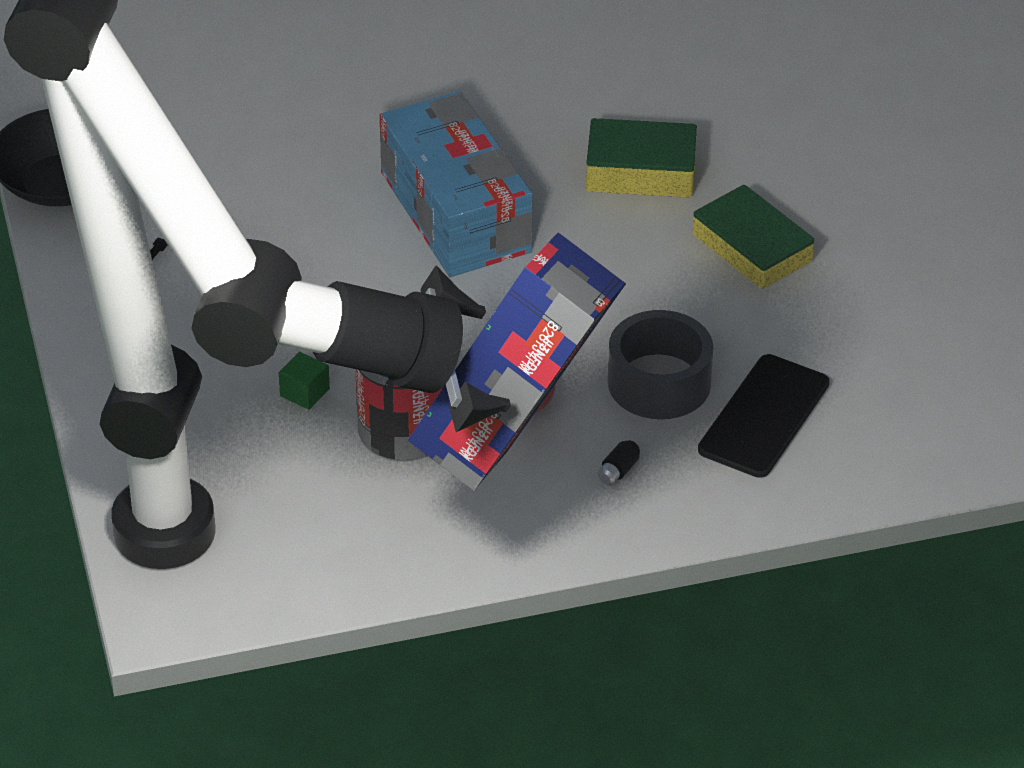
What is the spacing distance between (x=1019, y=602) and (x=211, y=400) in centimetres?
114.4

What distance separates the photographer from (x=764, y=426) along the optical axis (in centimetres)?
303.8

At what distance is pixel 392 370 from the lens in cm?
264.6

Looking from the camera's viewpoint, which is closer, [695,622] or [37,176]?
[37,176]

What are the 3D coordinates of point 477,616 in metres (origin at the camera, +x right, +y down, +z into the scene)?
(-0.030, 0.204, 2.903)

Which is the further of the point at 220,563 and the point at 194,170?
the point at 220,563

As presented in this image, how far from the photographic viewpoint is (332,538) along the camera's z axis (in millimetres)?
2948

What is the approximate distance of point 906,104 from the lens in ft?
11.09

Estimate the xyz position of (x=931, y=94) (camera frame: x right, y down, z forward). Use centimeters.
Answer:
(43.0, -29.7, 339.3)

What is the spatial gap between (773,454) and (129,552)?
58.9 cm

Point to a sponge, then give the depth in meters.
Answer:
[641, 157], 3.259 meters

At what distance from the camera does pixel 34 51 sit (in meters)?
2.53

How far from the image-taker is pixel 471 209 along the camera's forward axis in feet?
10.32

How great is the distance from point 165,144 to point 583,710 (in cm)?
129.1

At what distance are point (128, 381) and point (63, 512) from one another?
1.13 metres

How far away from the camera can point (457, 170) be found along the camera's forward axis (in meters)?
3.19

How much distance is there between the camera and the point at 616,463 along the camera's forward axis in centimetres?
298.5

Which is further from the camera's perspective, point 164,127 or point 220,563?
point 220,563

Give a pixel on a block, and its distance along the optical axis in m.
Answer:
[304, 380], 3.043 m
